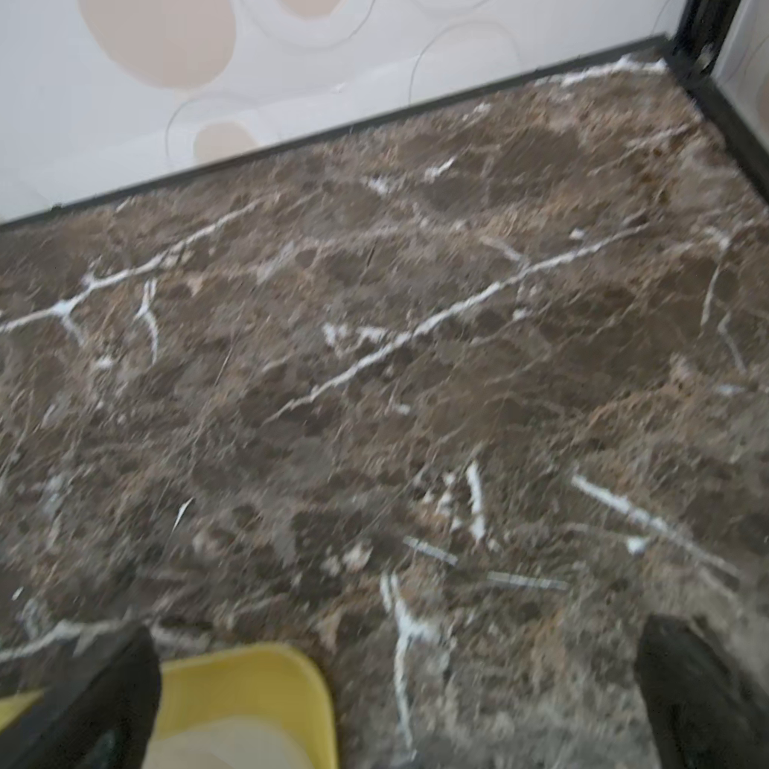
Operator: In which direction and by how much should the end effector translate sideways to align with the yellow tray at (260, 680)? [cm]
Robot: left by 6.7 cm
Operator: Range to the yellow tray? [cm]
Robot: 24.6 cm
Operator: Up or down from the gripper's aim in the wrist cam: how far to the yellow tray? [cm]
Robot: down by 15.5 cm
